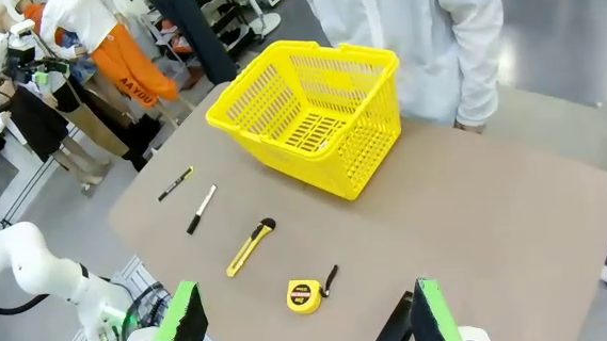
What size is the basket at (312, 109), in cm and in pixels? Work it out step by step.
True size ≈ 29.7 cm
Edge pixels: (274, 167), (354, 47)
Size in the image = √((354 − 274)² + (167 − 47)²) = 144 px
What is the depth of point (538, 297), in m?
0.484
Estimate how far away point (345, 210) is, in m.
0.741
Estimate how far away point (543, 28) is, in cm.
203.7
